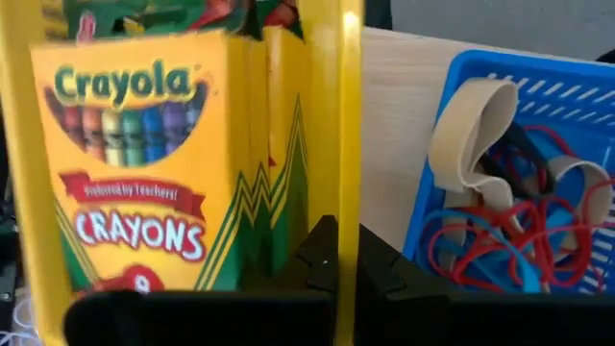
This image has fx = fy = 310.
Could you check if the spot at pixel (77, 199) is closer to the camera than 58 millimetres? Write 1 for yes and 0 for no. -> 0
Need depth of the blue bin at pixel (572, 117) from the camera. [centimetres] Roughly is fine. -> 17 centimetres from the camera.
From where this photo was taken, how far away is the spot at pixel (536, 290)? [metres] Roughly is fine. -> About 0.14 metres.
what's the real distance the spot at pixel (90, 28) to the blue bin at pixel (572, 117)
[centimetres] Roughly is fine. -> Close to 23 centimetres.
